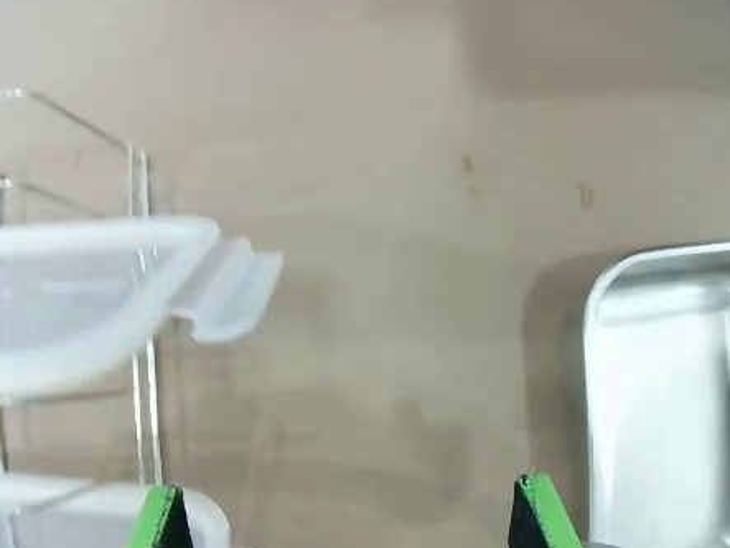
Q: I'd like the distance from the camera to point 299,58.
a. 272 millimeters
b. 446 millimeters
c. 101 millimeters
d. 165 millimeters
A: a
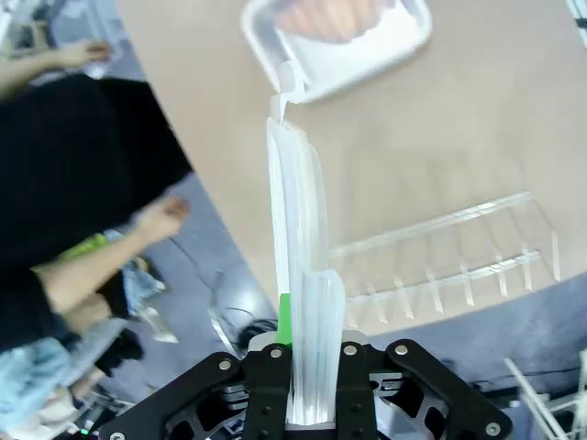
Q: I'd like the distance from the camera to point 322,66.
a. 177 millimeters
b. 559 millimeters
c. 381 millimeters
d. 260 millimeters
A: c
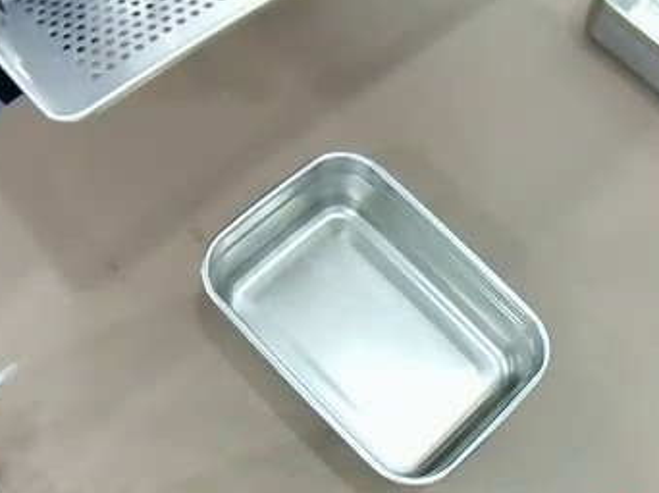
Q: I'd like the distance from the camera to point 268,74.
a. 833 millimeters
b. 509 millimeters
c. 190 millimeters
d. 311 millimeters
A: b
